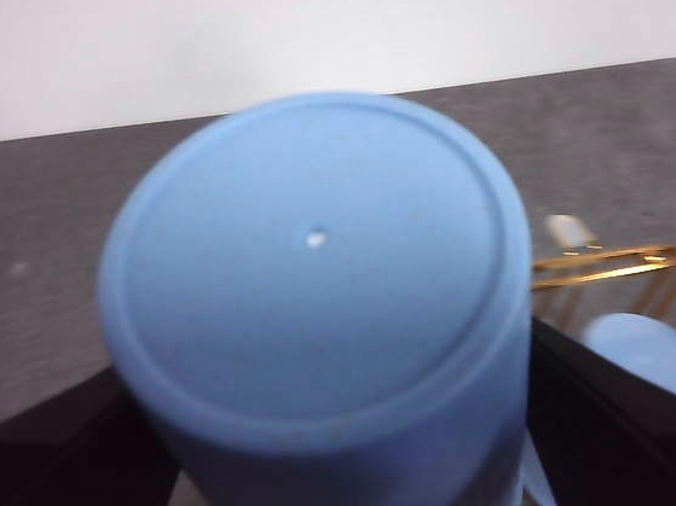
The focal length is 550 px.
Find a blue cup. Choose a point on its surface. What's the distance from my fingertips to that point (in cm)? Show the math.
Where the fingertips would meet: at (358, 327), depth ≈ 13.3 cm
Blue cup: at (316, 269), depth ≈ 7.7 cm
Ahead = object depth − fingertip depth = 7.7 − 13.3 = -5.6 cm
Right of the fingertips ≈ -0.6 cm
Down from the fingertips ≈ -1.9 cm
Total distance = √(ahead² + right² + down²) = √((-5.6)² + (-0.6)² + (-1.9)²) = 5.9 cm
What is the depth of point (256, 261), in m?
0.08
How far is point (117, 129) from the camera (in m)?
0.64
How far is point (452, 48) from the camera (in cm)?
70.2
